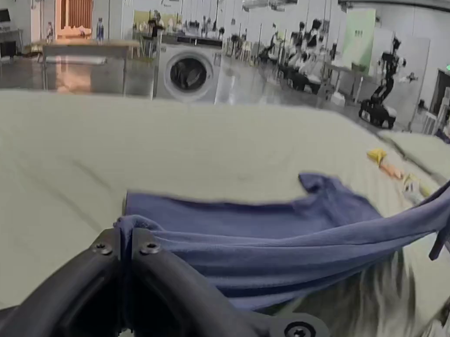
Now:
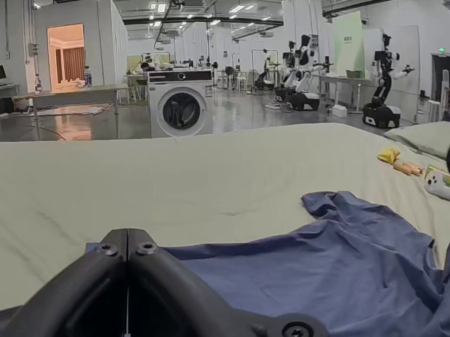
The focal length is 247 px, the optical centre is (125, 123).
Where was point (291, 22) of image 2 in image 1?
[305, 3]
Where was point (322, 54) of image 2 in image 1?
[331, 41]
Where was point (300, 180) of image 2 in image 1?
[297, 160]
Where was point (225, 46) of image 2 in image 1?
[233, 14]
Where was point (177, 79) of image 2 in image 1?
[188, 44]
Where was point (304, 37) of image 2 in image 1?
[316, 21]
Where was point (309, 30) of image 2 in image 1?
[321, 15]
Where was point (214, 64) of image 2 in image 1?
[221, 30]
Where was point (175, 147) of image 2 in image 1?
[185, 115]
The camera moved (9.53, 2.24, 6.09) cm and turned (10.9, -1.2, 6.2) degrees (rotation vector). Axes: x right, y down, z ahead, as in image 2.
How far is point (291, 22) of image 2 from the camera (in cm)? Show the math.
Same point in image 1: (305, 3)
Lens distortion: too large to triangulate
Depth ≈ 574.6 cm
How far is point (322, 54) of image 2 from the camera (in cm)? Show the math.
Same point in image 1: (331, 41)
Lens distortion: too large to triangulate
Depth ≈ 555.8 cm
